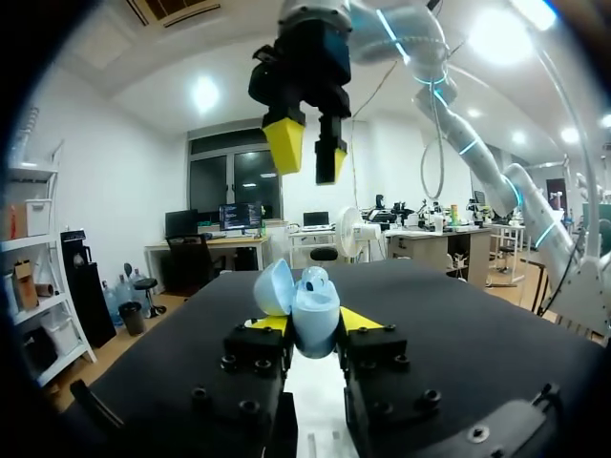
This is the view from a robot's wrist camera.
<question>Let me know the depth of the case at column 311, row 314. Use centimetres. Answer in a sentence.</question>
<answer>From the lens, the case at column 311, row 314 is about 9.8 centimeters away.</answer>
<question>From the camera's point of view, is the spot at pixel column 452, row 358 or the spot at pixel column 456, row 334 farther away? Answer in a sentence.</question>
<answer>In terms of distance to the camera, between the spot at pixel column 456, row 334 and the spot at pixel column 452, row 358 the larger belongs to the spot at pixel column 456, row 334.</answer>
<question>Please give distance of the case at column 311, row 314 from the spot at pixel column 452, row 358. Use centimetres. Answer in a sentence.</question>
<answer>The 3D distance between the case at column 311, row 314 and the spot at pixel column 452, row 358 comes to 20.7 centimeters.</answer>
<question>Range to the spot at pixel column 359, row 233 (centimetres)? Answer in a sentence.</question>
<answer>The spot at pixel column 359, row 233 appears at a camera distance of 122.5 centimeters.</answer>
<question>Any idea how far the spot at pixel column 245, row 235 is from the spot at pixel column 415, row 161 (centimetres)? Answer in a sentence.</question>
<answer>The spot at pixel column 245, row 235 and the spot at pixel column 415, row 161 sit about 270.5 centimeters from each other.</answer>
